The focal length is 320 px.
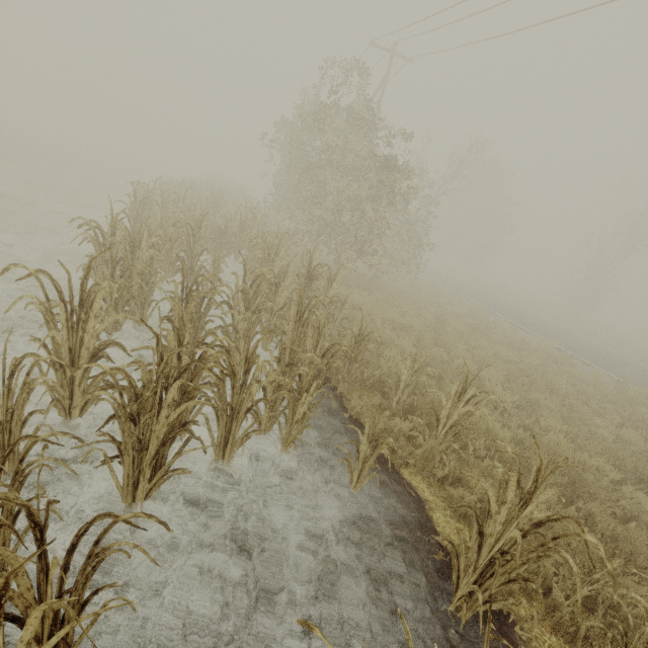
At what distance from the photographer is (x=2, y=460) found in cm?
196

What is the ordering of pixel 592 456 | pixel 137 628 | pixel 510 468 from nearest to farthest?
pixel 137 628 → pixel 510 468 → pixel 592 456

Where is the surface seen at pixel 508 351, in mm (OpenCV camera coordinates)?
(6251, 942, 10961)

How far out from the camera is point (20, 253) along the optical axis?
741 centimetres

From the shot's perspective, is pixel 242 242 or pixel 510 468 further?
pixel 242 242

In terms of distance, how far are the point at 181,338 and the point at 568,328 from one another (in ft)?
91.2

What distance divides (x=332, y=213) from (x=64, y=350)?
12.1 meters

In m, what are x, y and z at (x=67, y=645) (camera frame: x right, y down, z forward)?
(-1.18, 1.47, 1.48)

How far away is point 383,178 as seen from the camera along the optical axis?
1171 centimetres

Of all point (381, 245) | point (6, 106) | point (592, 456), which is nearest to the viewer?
point (592, 456)

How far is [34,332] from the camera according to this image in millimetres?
5020

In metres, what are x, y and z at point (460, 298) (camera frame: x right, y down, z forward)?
(7.65, -1.45, 18.20)

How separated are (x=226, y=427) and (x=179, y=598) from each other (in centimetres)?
142

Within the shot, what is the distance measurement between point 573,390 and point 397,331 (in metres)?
5.13

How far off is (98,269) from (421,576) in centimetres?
691

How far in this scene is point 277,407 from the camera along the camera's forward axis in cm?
423

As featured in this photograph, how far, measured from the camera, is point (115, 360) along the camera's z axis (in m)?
4.99

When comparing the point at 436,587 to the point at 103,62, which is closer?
the point at 436,587

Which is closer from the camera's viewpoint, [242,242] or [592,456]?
[592,456]

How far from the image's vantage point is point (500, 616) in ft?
10.1

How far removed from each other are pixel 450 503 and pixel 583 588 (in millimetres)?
1352

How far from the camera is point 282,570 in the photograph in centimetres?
296
